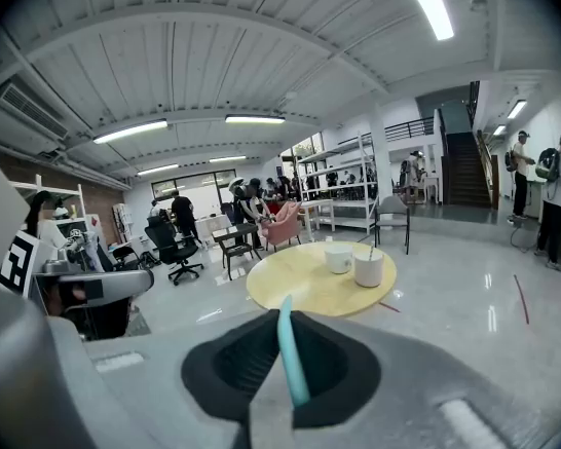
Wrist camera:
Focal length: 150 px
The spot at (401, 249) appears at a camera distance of 2.07 m.
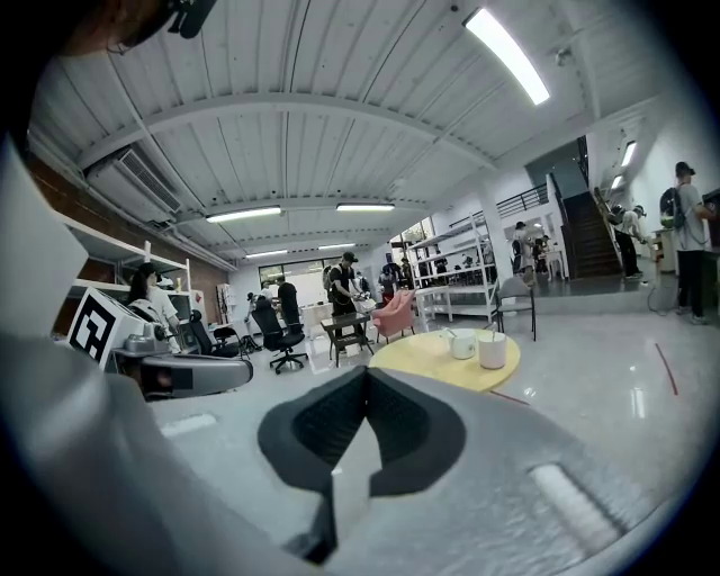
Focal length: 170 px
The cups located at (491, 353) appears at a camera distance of 0.43 m.
